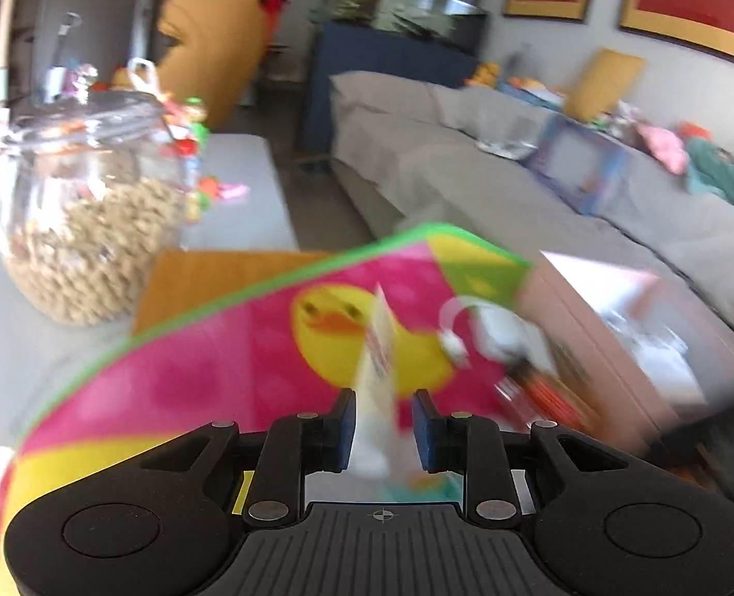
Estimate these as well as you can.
In the depth comparison of the surface at (379, 90) and the surface at (594, 170), the closer one is the surface at (594, 170).
A straight line from the surface at (590, 66) to the surface at (207, 33) would be 1.65 metres long.
The surface at (224, 75) has a depth from the camera of 1.55 metres.
Looking at the surface at (274, 117) and the surface at (280, 248), the camera sits closer to the surface at (280, 248).
